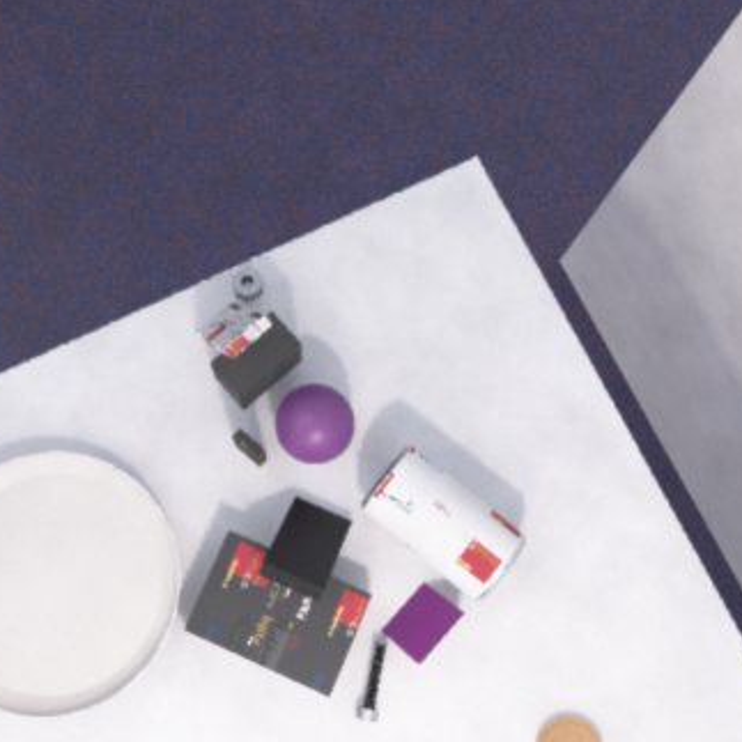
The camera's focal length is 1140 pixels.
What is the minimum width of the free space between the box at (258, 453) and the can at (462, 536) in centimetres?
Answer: 8.7
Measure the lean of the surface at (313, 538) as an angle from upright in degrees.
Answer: 49
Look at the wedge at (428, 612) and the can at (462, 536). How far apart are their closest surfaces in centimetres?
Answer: 1.2
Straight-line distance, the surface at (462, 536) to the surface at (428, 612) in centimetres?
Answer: 7.7
